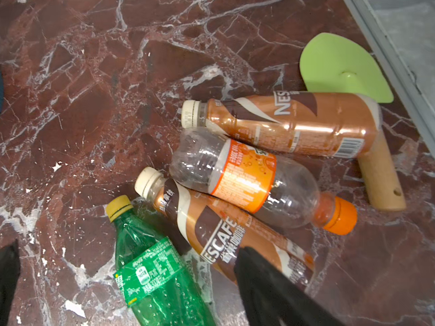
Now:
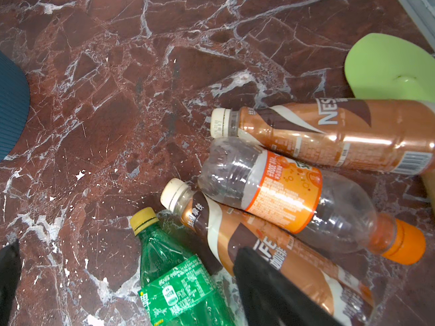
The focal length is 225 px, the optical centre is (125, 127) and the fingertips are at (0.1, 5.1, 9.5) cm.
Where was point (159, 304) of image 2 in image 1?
[132, 284]
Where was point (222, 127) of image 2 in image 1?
[191, 118]
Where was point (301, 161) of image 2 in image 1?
[260, 148]
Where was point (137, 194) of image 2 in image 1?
[113, 184]
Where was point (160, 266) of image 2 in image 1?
[134, 249]
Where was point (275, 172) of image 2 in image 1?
[237, 158]
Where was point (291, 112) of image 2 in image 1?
[252, 103]
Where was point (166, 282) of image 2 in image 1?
[140, 263]
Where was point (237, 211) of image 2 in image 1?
[204, 195]
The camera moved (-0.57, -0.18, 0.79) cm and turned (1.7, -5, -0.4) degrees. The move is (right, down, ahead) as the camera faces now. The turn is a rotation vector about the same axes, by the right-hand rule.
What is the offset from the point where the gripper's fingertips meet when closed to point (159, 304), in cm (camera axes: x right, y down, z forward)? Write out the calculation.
Same point in image 1: (132, 284)
Lens distortion: small
With the camera's turn undone = (132, 284) rotated by (-1.7, 5, 0.4) degrees = (151, 295)
Parallax in y = 295 - 304 = -9 px, too small to triangulate
Estimated depth: about 20.8 cm
Right of the camera: about 3.2 cm
Down from the camera: about 15.3 cm
From the fingertips = (right, down, depth) - fingertips = (3.2, 15.3, 20.8) - (0.1, 5.1, 9.5) = (3.1, 10.2, 11.3) cm
If I closed now, would that point be between the fingertips? no
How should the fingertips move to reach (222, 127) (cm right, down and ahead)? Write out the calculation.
Same point in image 1: (191, 118)
Lens distortion: small
With the camera's turn undone = (191, 118) rotated by (-1.7, 5, 0.4) degrees = (213, 125)
Parallax in x = 213 - 222 = -9 px, too small to triangulate
Estimated depth: about 24.0 cm
Right of the camera = (x - centre x) * depth / focal length = (222 - 125) * 24.0 / 225 = 10.3 cm
Down from the camera = (y - centre y) * depth / focal length = (127 - 127) * 24.0 / 225 = 0.0 cm
From the fingertips = (right, down, depth) - fingertips = (10.3, 0.0, 24.0) - (0.1, 5.1, 9.5) = (10.2, -5.1, 14.5) cm
If I closed now, would that point be between the fingertips? no
